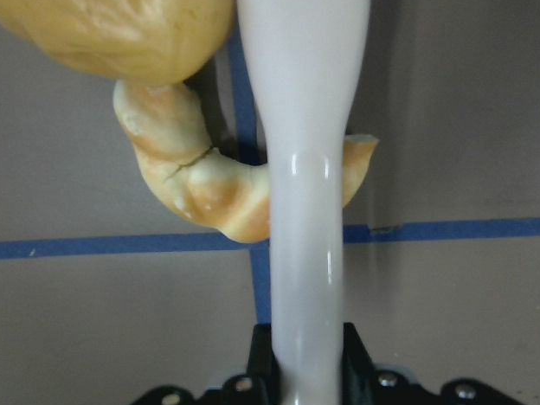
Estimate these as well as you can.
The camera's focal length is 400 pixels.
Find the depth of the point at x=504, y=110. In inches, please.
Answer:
Approx. 6.7 inches
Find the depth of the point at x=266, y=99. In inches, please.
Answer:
Approx. 4.2 inches
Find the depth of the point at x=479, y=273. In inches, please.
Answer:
Approx. 7.9 inches
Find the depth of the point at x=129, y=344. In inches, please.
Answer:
Approx. 9.1 inches
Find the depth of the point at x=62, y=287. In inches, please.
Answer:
Approx. 8.6 inches
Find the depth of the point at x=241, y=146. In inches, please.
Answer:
Approx. 7.2 inches
